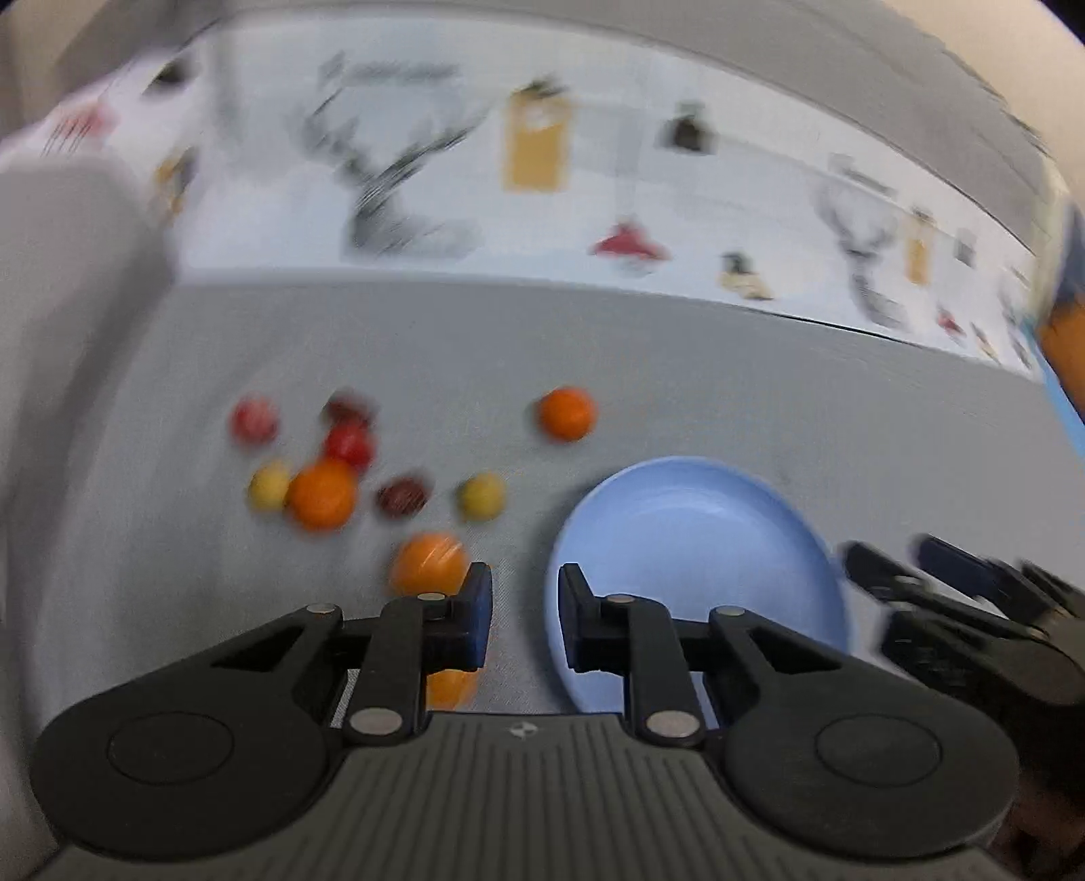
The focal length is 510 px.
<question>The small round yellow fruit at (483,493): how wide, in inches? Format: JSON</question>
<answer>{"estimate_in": 1.0}</answer>
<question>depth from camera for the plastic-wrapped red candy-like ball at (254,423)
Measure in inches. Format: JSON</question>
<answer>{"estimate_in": 10.4}</answer>
